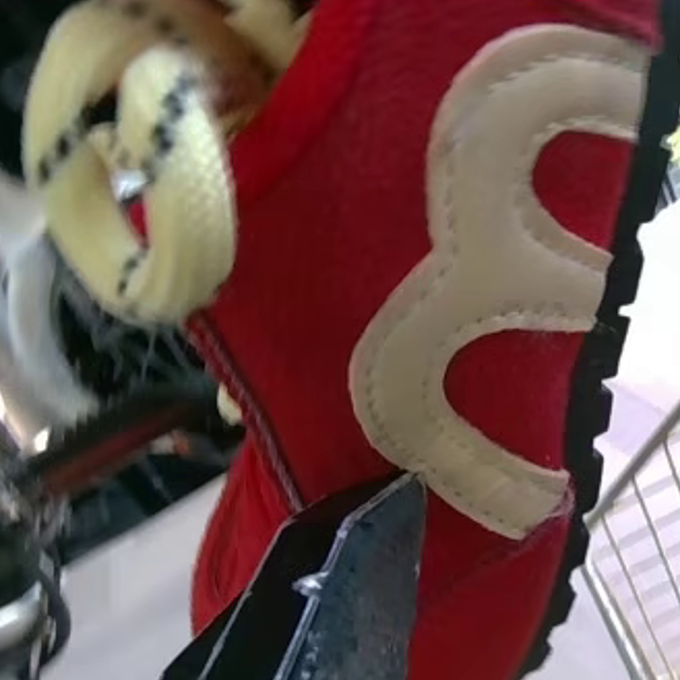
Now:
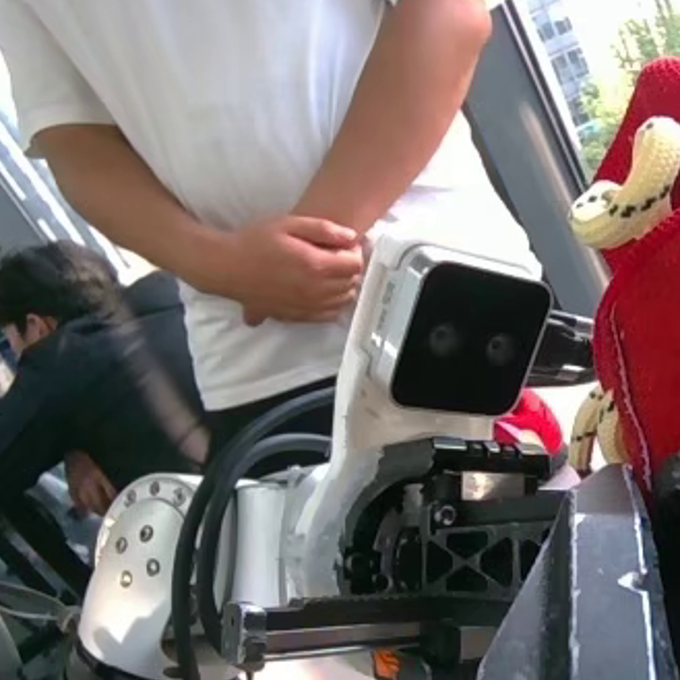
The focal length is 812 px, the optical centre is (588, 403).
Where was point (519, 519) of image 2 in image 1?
hidden
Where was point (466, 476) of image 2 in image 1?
hidden
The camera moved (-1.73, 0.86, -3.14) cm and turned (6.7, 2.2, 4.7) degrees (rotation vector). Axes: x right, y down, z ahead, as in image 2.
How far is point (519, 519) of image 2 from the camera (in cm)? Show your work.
Same point in image 1: hidden, so can't triangulate
Estimated depth ≈ 19.5 cm
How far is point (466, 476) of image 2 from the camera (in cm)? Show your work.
Same point in image 1: hidden, so can't triangulate
Estimated depth ≈ 20.0 cm
